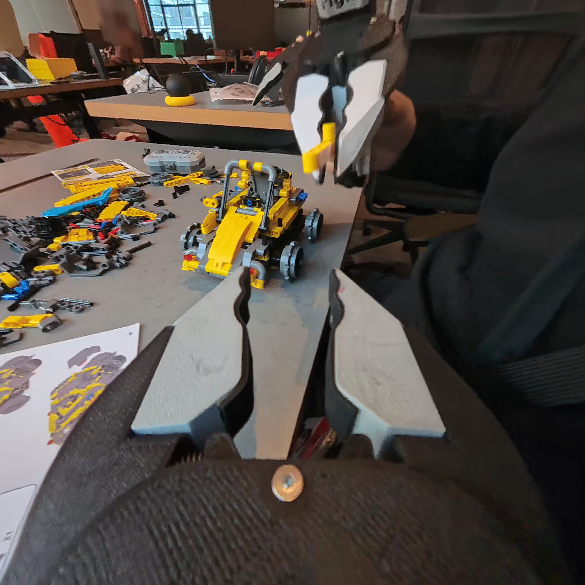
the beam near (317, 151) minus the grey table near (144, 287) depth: -4.2in
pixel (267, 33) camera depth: 50.3in
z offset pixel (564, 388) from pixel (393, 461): 2.8in
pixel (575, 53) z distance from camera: 7.2in
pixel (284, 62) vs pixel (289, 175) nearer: Pixel (289, 175)
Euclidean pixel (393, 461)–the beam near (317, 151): 6.3in
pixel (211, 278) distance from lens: 11.0in
